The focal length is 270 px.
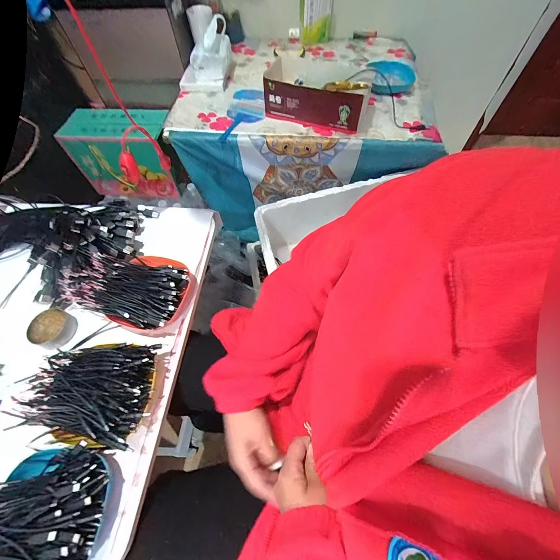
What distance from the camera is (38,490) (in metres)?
0.331

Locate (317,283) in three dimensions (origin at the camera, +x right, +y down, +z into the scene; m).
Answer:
(0.048, 0.004, 0.351)

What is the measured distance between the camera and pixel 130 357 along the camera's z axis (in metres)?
0.395

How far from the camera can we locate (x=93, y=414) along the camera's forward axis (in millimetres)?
354

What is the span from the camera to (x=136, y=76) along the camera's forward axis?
845 mm

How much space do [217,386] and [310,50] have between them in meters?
1.092

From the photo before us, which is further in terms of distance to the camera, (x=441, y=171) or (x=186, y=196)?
(x=186, y=196)

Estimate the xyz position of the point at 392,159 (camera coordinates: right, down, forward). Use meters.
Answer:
(0.305, -0.327, 0.739)

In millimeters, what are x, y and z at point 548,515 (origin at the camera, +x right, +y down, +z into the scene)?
(130, 114, 132)

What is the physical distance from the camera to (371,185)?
2.530 feet

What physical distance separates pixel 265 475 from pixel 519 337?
1.155 ft

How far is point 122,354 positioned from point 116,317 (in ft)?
0.255

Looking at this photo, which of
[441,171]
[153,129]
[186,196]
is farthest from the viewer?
[186,196]

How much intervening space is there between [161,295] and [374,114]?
26.73 inches

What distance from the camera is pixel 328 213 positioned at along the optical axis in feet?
2.683

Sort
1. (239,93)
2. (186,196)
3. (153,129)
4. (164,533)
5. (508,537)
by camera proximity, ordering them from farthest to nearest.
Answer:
(186,196) > (153,129) > (239,93) > (164,533) > (508,537)

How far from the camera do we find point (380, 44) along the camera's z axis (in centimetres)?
87.5

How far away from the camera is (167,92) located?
0.887 m

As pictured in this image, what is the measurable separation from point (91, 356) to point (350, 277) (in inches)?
15.42

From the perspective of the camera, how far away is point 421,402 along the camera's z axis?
17.4 cm

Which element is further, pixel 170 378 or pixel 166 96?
pixel 166 96

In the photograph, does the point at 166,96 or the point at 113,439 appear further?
the point at 166,96

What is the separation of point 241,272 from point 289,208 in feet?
0.815
